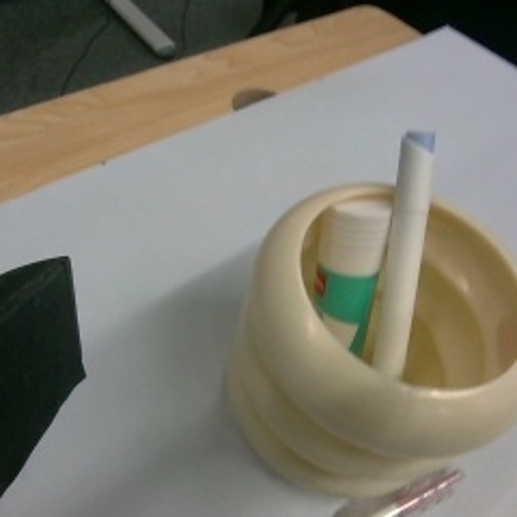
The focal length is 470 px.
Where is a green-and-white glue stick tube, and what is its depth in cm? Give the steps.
Pixel: (356, 218)
Endpoints: (317, 269), (376, 279)
Apparent size = √((376 − 317)² + (279 − 269)²) = 60 px
Actual size ≈ 2.3 cm
Distance = focal length × actual size / apparent size = 470 × 2.3 / 60 = 18.0 cm
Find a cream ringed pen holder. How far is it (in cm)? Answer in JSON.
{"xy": [354, 429], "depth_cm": 13.8}
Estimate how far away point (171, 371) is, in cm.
22.2
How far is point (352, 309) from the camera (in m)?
0.185
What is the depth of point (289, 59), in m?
0.441
